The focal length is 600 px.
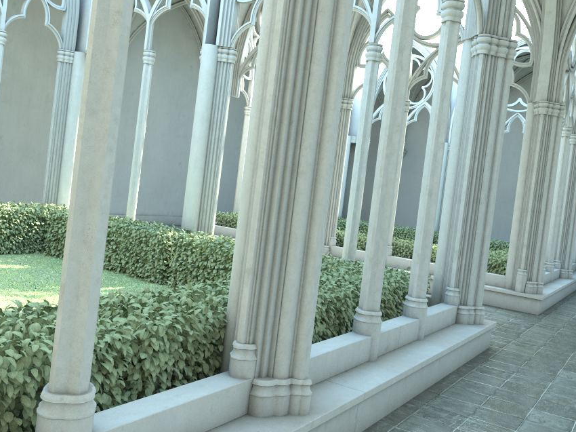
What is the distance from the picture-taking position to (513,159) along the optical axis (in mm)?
24250

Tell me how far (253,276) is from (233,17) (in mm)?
7281

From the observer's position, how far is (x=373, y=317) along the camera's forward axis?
5492mm

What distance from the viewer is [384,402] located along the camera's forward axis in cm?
511

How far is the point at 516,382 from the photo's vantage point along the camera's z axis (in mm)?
6701

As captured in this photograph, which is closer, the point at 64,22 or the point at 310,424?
the point at 310,424

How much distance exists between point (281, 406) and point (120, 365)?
3.56 ft

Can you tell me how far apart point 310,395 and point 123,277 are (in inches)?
249

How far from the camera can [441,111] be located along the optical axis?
651cm

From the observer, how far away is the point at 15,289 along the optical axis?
7828 mm

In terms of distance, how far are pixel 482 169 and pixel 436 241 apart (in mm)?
13003

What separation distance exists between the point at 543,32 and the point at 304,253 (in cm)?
977

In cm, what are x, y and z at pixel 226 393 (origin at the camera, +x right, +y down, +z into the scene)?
(-37, 107, 366)

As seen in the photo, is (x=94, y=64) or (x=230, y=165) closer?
(x=94, y=64)

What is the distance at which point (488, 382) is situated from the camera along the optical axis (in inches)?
258

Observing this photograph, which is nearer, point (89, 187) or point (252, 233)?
point (89, 187)

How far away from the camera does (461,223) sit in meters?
7.75

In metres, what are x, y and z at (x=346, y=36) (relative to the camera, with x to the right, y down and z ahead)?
(0.38, -1.17, 3.90)

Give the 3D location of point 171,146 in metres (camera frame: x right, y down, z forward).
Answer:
(-4.12, -2.46, 21.05)

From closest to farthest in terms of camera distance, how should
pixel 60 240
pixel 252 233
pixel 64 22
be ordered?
pixel 252 233
pixel 60 240
pixel 64 22

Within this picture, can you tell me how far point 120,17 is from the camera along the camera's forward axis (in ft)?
8.54

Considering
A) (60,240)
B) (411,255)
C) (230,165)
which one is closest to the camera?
(60,240)

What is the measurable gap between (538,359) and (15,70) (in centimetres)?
1425
